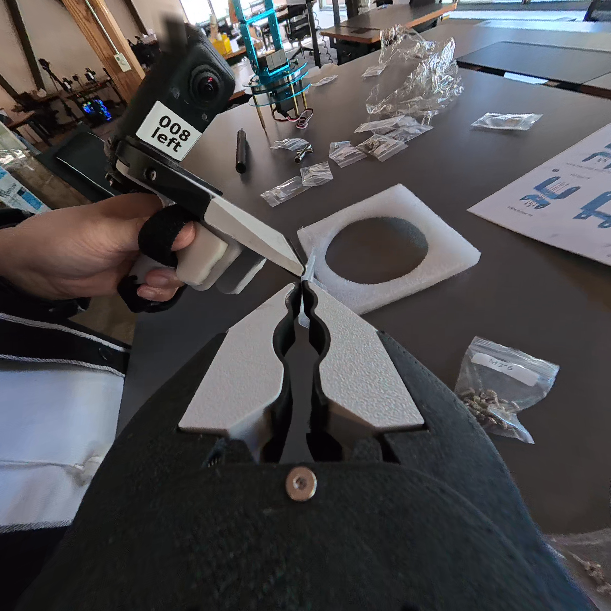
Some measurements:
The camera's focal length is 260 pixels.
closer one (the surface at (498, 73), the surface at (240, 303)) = surface at (240, 303)
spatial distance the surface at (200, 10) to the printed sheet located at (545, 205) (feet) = 23
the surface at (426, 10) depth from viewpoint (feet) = 7
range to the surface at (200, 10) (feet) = 15
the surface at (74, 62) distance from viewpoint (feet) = 16
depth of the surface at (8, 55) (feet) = 15
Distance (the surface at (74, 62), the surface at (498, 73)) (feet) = 25
